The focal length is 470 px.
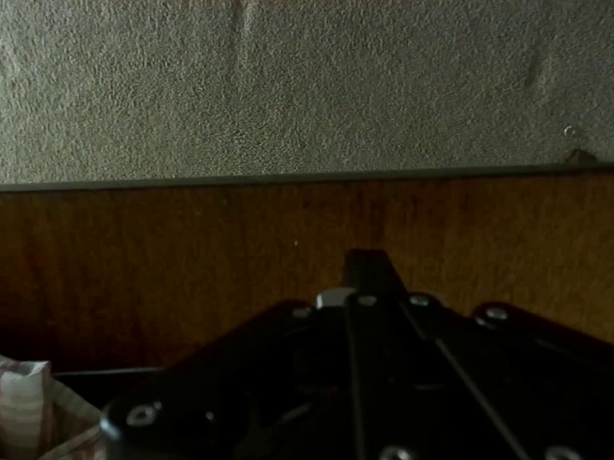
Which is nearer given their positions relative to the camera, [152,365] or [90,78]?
[152,365]

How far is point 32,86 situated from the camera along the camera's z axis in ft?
3.20

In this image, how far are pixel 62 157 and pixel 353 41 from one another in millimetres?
664

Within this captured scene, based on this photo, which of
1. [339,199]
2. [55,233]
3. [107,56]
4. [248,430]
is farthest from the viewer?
[107,56]

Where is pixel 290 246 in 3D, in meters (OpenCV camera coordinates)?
(-0.007, 0.008, 0.209)

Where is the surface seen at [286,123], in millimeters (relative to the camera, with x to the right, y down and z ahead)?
(-41, -211, 927)

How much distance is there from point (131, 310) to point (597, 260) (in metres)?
0.21

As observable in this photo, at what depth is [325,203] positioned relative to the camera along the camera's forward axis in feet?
0.66

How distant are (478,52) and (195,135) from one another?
0.56m

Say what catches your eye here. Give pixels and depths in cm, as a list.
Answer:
- keyboard (101, 382): 23.7 cm

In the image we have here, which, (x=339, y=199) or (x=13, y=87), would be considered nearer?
(x=339, y=199)

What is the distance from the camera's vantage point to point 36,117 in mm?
991

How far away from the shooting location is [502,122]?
2.907ft

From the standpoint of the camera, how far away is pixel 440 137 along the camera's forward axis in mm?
904

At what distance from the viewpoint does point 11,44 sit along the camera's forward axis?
961 mm

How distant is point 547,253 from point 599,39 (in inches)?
32.36

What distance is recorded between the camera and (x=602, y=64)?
0.84 meters

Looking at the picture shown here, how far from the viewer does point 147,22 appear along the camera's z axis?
916mm
